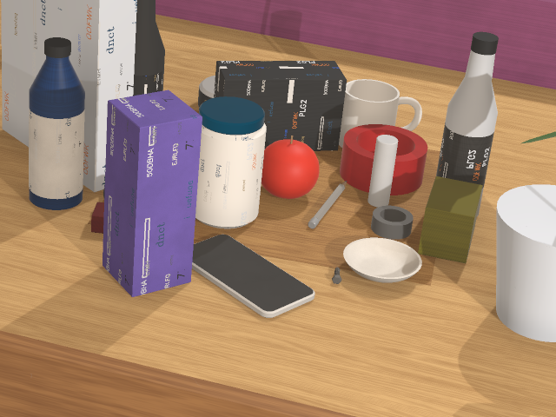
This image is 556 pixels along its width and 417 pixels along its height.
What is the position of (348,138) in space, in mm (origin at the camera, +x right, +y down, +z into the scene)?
(91, -90, 1694)

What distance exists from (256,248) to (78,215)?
216 mm

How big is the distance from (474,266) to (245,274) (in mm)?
276

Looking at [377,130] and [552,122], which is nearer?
[377,130]

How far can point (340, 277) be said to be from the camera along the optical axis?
148.8 cm

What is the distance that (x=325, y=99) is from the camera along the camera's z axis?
1.726 metres

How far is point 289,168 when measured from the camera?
1.594 metres

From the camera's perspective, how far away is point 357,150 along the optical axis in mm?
1665

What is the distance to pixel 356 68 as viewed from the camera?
2.028 metres

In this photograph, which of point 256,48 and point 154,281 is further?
point 256,48

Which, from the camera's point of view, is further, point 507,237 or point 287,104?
point 287,104

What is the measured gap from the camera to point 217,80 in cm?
172.9

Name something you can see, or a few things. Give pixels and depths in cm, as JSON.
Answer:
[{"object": "phone", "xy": [248, 276], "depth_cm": 145.5}, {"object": "bottle", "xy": [56, 130], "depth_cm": 151.1}]

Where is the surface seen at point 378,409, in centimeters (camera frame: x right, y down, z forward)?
(9.7, 19.5, 128.1)

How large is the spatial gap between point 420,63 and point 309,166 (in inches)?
20.76

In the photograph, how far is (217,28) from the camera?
2.121 m

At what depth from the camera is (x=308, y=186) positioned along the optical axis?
5.290ft

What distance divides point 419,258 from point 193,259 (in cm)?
25.6
